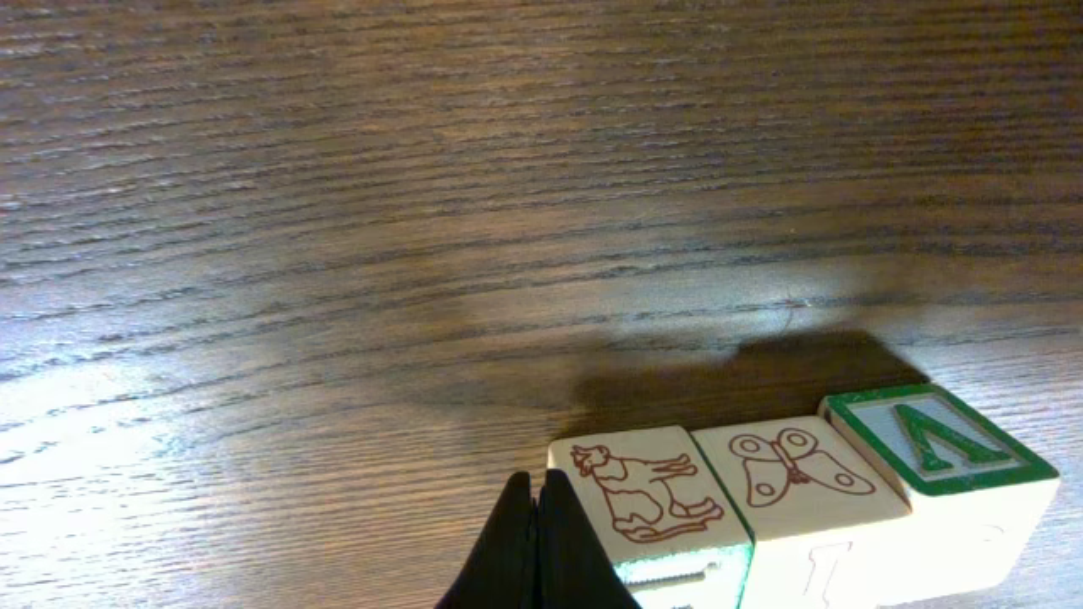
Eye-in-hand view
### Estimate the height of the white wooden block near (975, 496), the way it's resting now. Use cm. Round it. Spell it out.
Three centimetres.

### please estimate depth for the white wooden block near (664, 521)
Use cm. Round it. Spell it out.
Nine centimetres.

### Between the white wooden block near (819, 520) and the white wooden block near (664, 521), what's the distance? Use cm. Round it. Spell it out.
Three centimetres.

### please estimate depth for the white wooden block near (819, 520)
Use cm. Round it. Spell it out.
Ten centimetres.

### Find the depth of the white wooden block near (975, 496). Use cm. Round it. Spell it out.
Ten centimetres.

